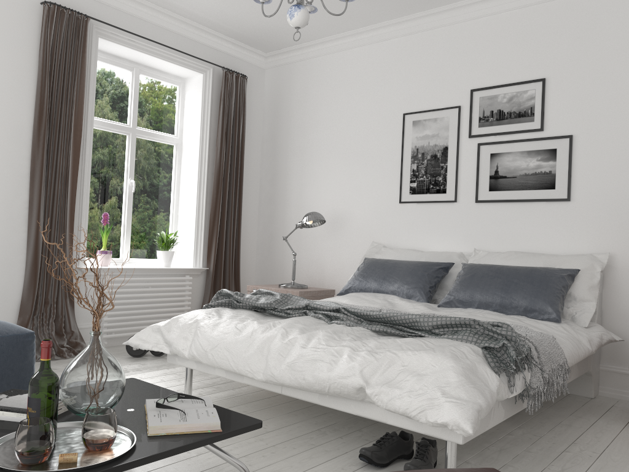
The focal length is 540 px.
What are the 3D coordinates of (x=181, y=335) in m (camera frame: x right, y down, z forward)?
(-0.75, 0.56, 3.06)

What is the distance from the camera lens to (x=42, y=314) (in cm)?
418

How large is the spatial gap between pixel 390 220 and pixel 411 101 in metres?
1.08

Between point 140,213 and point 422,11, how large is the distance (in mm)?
3196

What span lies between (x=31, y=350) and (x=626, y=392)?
380cm

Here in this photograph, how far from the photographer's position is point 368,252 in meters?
4.83

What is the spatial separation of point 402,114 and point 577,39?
4.92 ft

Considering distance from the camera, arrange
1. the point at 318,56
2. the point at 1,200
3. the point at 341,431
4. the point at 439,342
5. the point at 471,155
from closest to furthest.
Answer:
the point at 439,342 < the point at 341,431 < the point at 1,200 < the point at 471,155 < the point at 318,56

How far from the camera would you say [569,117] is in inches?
158

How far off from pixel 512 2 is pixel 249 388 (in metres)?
3.55

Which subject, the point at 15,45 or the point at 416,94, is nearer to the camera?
the point at 15,45

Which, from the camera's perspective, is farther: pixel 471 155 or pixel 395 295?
pixel 471 155

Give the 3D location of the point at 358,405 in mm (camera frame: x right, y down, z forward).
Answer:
(190, 732, 2355)

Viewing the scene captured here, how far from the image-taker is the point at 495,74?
440 centimetres

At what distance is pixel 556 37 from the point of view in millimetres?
4108

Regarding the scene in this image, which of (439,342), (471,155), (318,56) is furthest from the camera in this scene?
(318,56)

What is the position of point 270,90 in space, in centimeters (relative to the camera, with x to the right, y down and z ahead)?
(-48, -160, 601)

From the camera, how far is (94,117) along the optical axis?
4901 mm

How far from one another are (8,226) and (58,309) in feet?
2.40

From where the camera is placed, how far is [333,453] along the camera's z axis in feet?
8.09

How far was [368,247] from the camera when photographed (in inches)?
200

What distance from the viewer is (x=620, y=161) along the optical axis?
3794mm

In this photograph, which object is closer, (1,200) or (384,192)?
(1,200)
